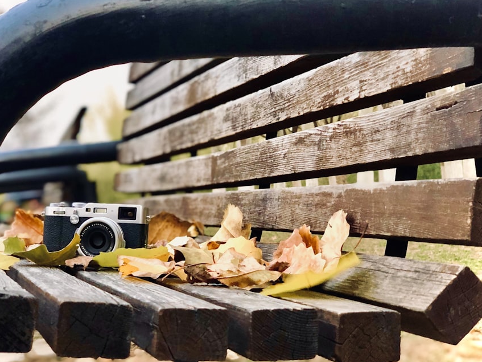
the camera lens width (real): 0.050 metres
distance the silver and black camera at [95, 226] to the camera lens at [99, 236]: 0.017 metres
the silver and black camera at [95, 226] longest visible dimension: 0.127 metres
